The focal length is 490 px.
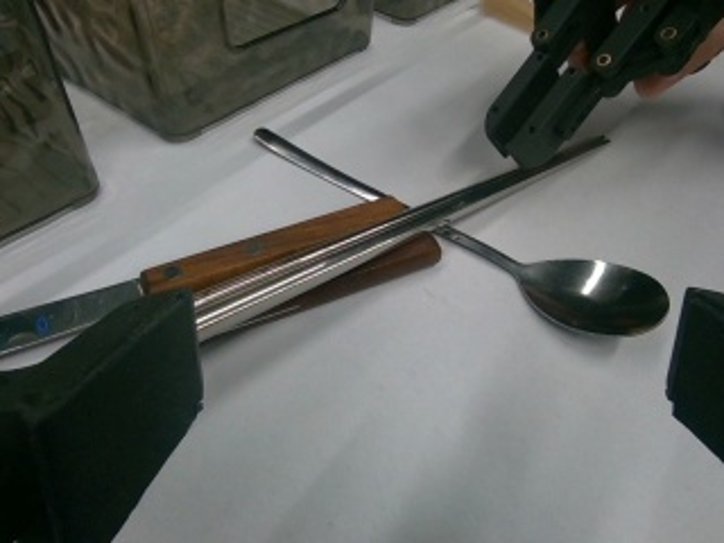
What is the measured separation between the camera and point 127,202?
198 mm

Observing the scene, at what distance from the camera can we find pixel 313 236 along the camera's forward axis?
0.589 feet

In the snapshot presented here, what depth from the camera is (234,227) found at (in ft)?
0.635

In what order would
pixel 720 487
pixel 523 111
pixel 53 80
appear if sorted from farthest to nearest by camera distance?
pixel 523 111 → pixel 53 80 → pixel 720 487

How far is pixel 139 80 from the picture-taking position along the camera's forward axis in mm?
208

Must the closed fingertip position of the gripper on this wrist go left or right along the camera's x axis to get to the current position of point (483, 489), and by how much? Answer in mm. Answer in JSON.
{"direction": "right", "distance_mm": 18}

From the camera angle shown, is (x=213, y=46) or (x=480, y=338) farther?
(x=213, y=46)

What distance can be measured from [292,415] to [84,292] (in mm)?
79

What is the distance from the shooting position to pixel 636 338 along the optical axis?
17.4 centimetres

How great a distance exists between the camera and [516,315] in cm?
17.6

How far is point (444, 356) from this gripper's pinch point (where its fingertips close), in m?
0.055

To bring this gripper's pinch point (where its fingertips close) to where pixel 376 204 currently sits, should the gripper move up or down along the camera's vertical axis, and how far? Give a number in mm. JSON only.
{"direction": "up", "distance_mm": 34}

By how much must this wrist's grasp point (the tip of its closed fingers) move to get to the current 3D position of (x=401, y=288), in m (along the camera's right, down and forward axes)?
(-0.001, -0.001, 0.068)

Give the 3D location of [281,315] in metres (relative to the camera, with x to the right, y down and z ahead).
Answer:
(-0.027, 0.015, 0.168)

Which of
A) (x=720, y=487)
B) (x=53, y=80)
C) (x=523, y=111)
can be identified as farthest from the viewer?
(x=523, y=111)

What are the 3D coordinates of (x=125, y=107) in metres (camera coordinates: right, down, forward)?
(-0.107, -0.075, 0.229)

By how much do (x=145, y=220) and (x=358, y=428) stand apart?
11.5cm

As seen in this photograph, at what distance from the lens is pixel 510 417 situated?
0.150m

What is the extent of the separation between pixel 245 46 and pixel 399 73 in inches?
3.84

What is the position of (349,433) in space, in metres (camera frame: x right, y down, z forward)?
(-0.003, 0.047, 0.144)

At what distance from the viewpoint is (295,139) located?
0.771 ft

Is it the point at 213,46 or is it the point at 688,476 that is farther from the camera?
the point at 213,46

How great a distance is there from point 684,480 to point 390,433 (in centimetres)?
8.9

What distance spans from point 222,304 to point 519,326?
10.1 cm

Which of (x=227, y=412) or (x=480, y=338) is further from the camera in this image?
(x=480, y=338)

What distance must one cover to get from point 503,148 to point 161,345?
17.5cm

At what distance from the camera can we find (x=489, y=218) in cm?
21.0
